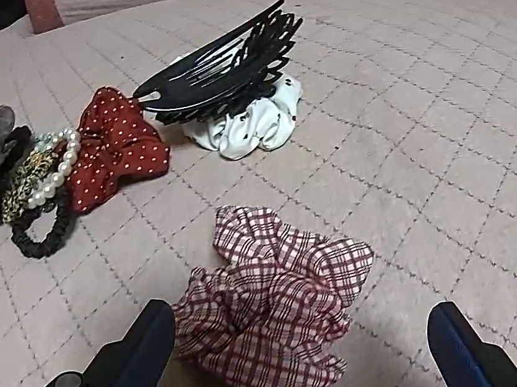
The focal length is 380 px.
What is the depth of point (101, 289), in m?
0.18
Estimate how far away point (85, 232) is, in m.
0.21
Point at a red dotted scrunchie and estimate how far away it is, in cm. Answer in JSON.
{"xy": [119, 153], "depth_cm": 21.9}
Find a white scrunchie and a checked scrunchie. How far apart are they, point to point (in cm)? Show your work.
White scrunchie: pixel (256, 128), depth ≈ 23.0 cm
Checked scrunchie: pixel (274, 301), depth ≈ 14.0 cm
Gap in the image plane ≈ 8.5 cm
Depth gap = 23.0 − 14.0 = 9.0 cm
Distance = √(gap in the image plane² + depth gap²) = √(8.5² + 9.0²) = 12.4 cm
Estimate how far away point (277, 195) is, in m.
0.21
